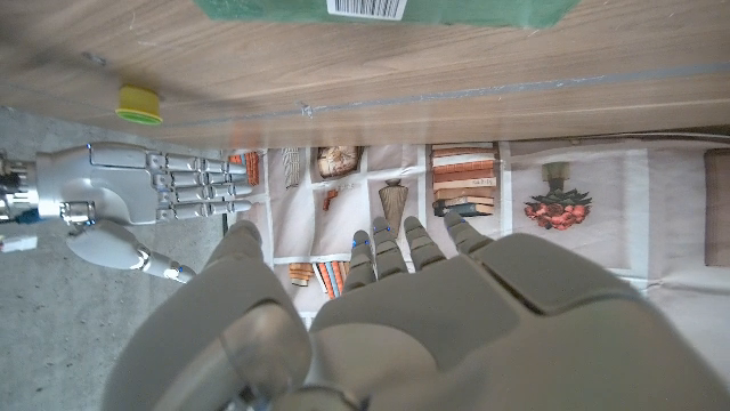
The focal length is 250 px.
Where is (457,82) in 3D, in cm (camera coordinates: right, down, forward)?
(11.4, -13.8, 29.4)

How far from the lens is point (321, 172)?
0.74m

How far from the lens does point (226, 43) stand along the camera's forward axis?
0.25m

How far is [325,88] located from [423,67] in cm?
13.0

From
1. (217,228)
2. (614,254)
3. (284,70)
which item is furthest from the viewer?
(217,228)

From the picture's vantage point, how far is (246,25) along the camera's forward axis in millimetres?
219

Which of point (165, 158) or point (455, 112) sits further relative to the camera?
point (455, 112)

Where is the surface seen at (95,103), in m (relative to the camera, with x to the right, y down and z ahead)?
(-0.478, -0.181, 0.459)

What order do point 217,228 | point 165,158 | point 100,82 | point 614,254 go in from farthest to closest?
point 217,228 → point 614,254 → point 100,82 → point 165,158

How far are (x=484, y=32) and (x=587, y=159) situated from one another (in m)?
0.38

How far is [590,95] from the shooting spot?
30.5 cm

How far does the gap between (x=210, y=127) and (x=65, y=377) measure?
27.35 inches

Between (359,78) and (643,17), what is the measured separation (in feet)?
0.78

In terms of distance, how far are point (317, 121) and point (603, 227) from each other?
532 millimetres

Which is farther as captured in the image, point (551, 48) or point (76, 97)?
point (76, 97)

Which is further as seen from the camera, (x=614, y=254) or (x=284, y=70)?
(x=614, y=254)

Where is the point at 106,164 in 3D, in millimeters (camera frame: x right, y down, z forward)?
(-278, -48, 279)

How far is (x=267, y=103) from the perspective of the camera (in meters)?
0.40

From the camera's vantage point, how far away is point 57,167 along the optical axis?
257 mm

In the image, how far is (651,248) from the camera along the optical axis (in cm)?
40.8

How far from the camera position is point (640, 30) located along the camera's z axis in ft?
0.64

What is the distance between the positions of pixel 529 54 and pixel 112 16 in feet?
1.22

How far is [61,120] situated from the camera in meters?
0.60
